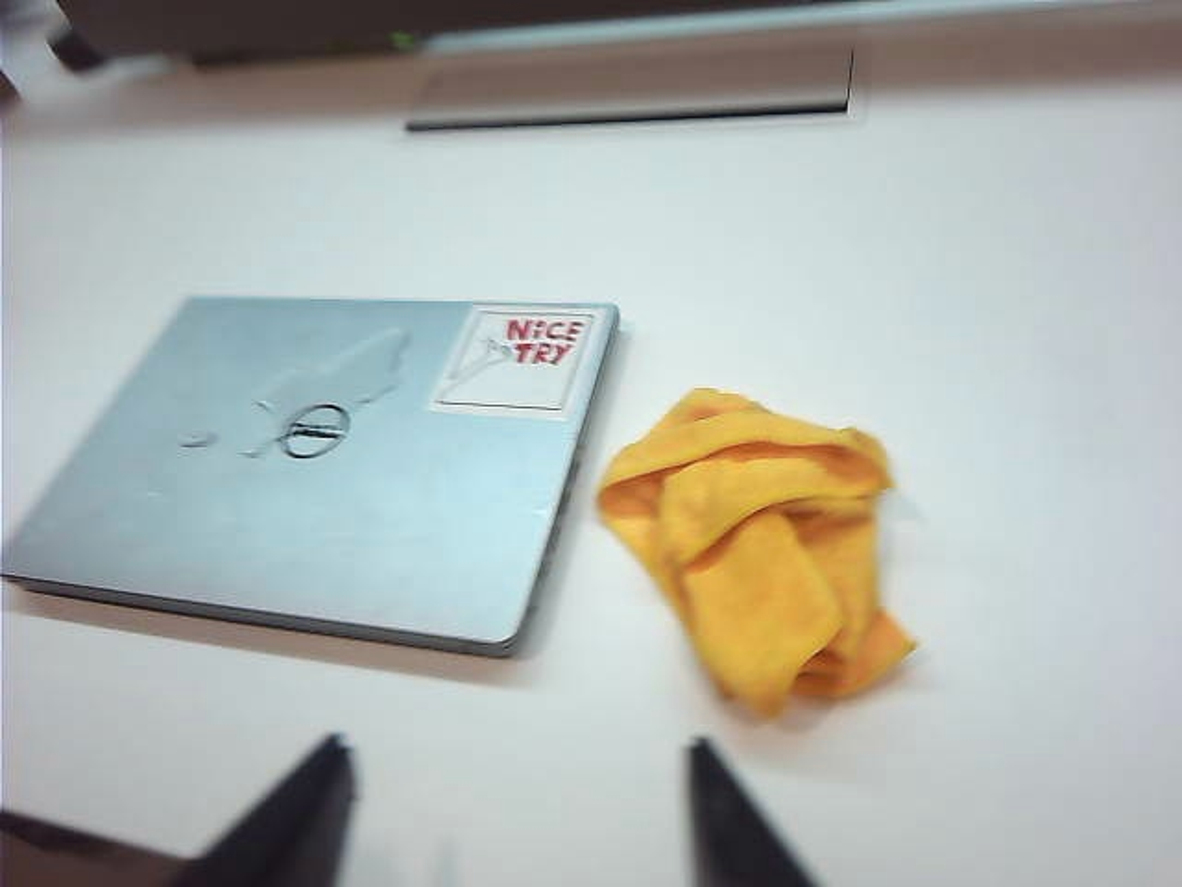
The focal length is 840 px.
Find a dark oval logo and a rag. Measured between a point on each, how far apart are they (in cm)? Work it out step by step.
Dark oval logo: at (316, 431), depth ≈ 49.5 cm
Rag: at (765, 547), depth ≈ 37.6 cm
Offset in the image plane ≈ 24.7 cm
Depth offset = 49.5 - 37.6 = 11.9 cm
Straight-line distance = sqrt(offset in the image plane^2 + depth offset^2) = sqrt(24.7^2 + 11.9^2) = 27.4 cm
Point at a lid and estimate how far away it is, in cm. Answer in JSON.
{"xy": [277, 501], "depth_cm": 46.7}
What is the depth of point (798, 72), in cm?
67.2
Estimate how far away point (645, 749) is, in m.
0.365
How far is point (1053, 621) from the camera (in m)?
0.365
